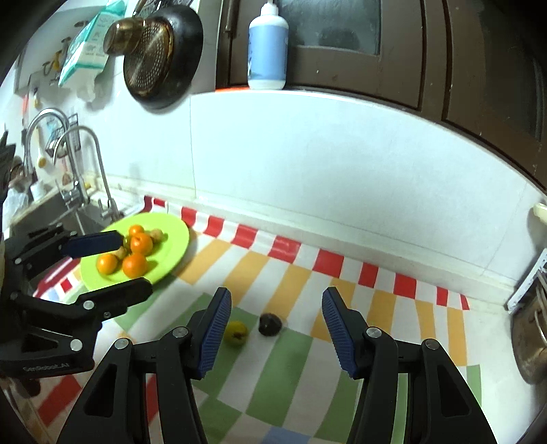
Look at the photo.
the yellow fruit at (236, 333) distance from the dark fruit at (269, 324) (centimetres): 3.7
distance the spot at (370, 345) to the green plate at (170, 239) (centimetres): 34.5
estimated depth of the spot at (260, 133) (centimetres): 28.1
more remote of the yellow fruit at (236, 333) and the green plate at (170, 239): green plate
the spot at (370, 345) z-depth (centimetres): 6.9
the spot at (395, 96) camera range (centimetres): 23.0
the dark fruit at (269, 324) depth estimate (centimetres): 21.2
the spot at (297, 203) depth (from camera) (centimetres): 32.2
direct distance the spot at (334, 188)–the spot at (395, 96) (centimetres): 18.4
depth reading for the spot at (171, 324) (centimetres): 21.5
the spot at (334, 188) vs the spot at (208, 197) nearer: spot at (334, 188)
